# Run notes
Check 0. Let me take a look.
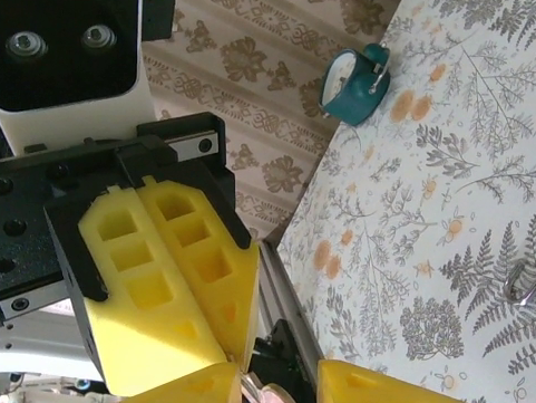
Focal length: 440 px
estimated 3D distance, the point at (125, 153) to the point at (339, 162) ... 48.0 centimeters
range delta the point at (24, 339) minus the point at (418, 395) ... 33.9 centimeters
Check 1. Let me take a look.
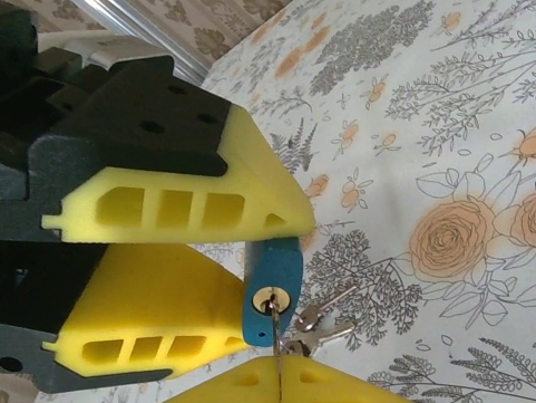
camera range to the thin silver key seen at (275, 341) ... 12.2 centimeters
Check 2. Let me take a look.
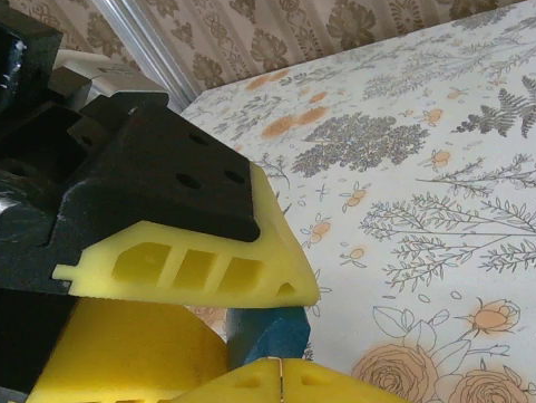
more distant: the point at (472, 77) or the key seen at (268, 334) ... The point at (472, 77)
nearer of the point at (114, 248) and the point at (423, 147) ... The point at (114, 248)
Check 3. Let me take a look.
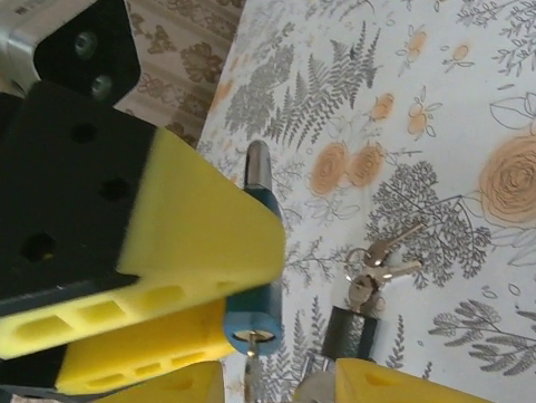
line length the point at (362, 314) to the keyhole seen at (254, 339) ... 12.1 centimeters
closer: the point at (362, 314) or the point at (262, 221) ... The point at (262, 221)
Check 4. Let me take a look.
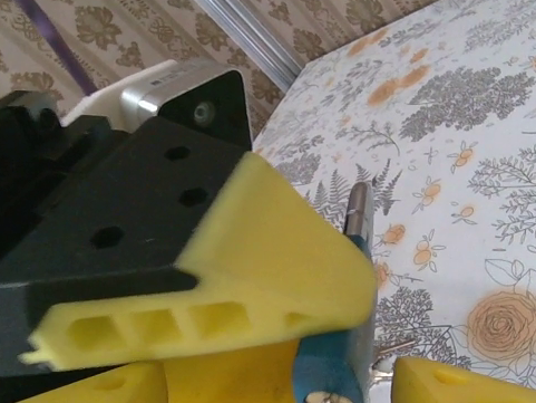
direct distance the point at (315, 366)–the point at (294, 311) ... 1.3 centimeters
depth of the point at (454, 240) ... 28.3 centimeters
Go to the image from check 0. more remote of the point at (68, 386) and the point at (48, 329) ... The point at (68, 386)
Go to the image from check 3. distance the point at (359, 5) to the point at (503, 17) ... 15.6 centimeters
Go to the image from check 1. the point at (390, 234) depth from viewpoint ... 22.0 centimeters
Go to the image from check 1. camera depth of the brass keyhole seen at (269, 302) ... 12.0 centimeters
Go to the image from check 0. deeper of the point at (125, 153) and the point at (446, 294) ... The point at (446, 294)
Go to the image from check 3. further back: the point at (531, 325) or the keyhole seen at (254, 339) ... The point at (531, 325)
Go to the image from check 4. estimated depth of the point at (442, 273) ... 27.5 centimeters
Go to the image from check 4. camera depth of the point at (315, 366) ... 8.3 centimeters
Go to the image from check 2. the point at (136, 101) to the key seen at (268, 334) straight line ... 9.9 centimeters
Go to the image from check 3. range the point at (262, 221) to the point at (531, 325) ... 11.8 centimeters
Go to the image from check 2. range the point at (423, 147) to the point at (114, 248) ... 27.9 centimeters
